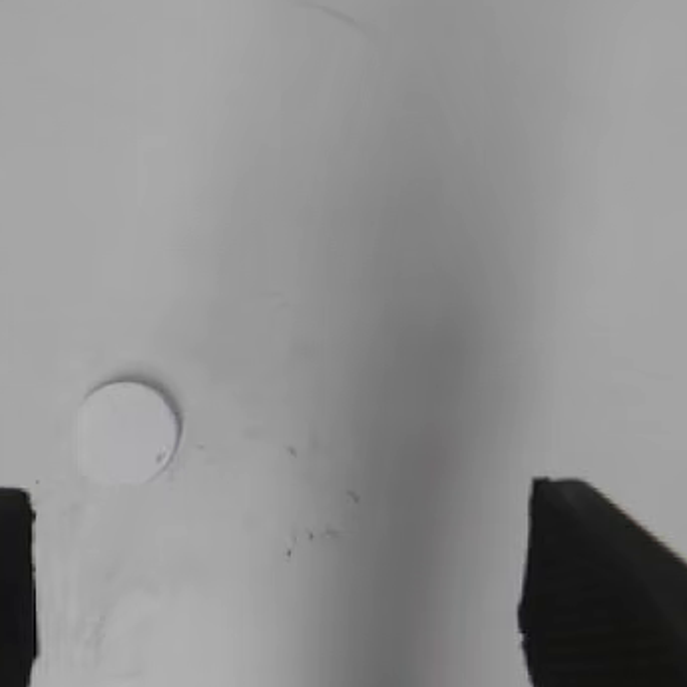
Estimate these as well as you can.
Please estimate how far the cap lies ahead of the gripper tips along its pointing axis. Answer in centimetres. Reply in plain English.
The approach depth from the fingertips to the cap is about 22.3 cm.
I need to center on the cap. Shift left or right? Reply in plain English.
To center on the cap, the arm must translate left.
